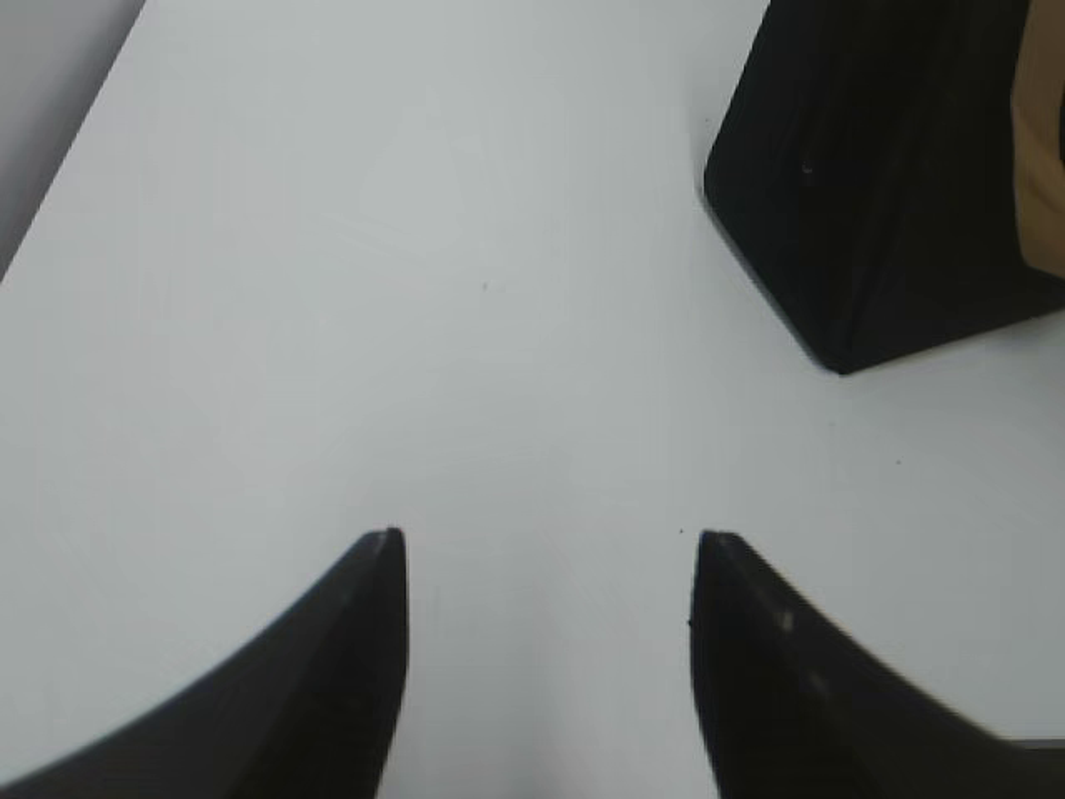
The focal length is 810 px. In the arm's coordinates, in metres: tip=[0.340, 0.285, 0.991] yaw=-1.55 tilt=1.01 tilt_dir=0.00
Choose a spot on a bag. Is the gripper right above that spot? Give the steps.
Bag: pixel (882, 185)
Where the gripper would land: below the image
Error right in the image: about 0.137 m
Error up in the image: about 0.215 m
Image right, in the arm's axes = (cos(yaw), sin(yaw)) = (cos(-1.55), sin(-1.55)) = (0.021, -1.000)
Image up, in the arm's axes = (-sin(yaw), cos(yaw)) = (1.000, 0.021)
Move = error right * image right + error up * image up = 0.137 * (0.021, -1.000) + 0.215 * (1.000, 0.021) = (0.218, -0.132) m
Goal = tip + move = (0.340, 0.285) + (0.218, -0.132) = (0.558, 0.153) m
Distance to move = sqrt(0.218^2 + (-0.132)^2) = 0.255 m
Lined up (within 0.02 m)? 0.255 >= 0.02, so no
